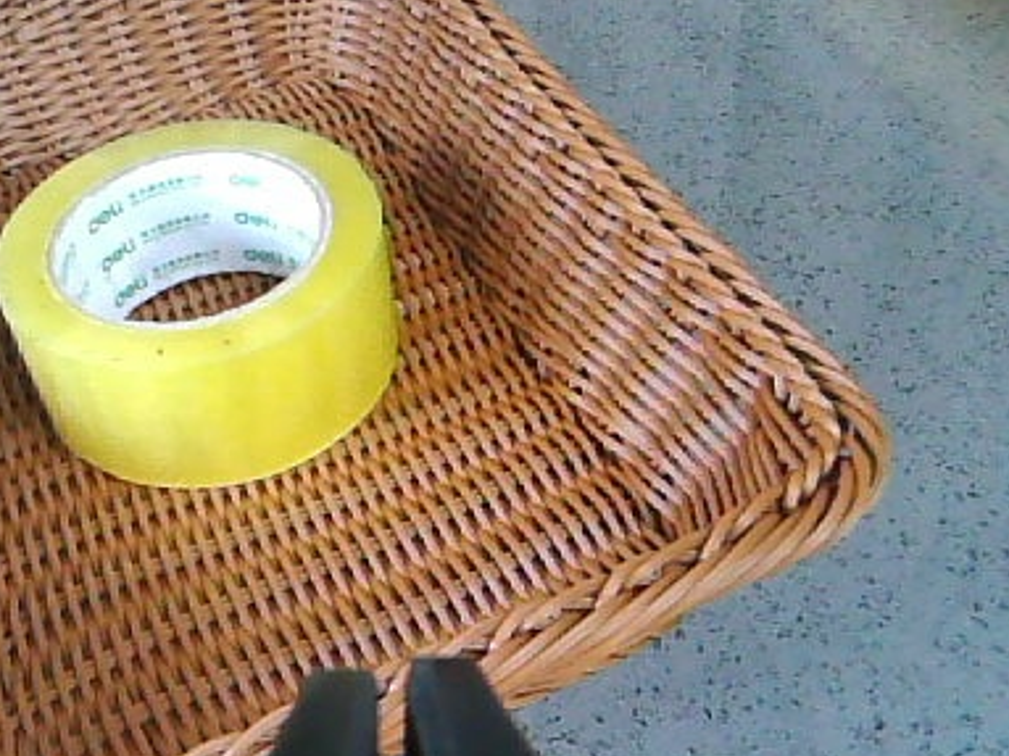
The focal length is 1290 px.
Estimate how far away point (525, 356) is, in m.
0.386
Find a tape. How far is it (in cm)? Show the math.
Pixel: (235, 396)
Edges: (21, 350), (389, 258)
Size in pixels = sqrt((389 - 21)**2 + (350 - 258)**2) = 379 px
True size ~ 10.1 cm
Distance from the camera = focal length * true size / size in pixels = 1290 * 10.1 / 379 = 34.4 cm
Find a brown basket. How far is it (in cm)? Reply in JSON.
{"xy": [30, 662], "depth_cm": 32.5}
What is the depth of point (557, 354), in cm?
37.2
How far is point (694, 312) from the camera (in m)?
0.324
